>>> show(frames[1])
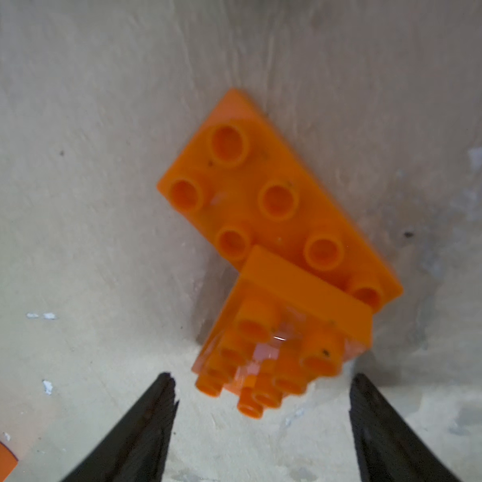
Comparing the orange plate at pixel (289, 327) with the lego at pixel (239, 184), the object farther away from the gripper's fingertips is the lego.
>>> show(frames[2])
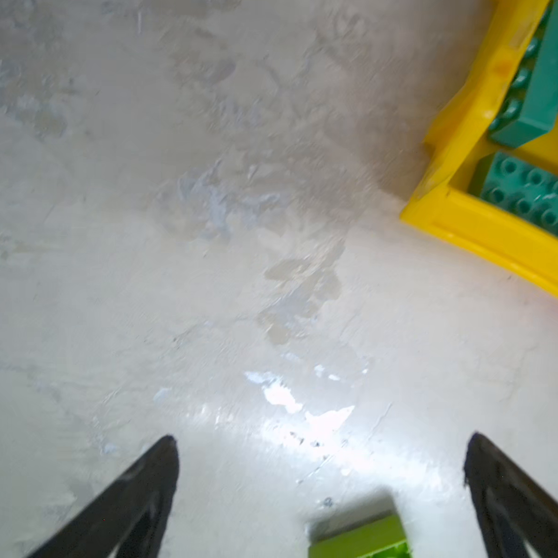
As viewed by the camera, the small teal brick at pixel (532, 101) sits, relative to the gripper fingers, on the right.
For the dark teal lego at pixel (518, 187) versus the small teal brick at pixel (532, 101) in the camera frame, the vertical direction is down.
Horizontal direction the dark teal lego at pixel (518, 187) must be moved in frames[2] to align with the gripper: left.
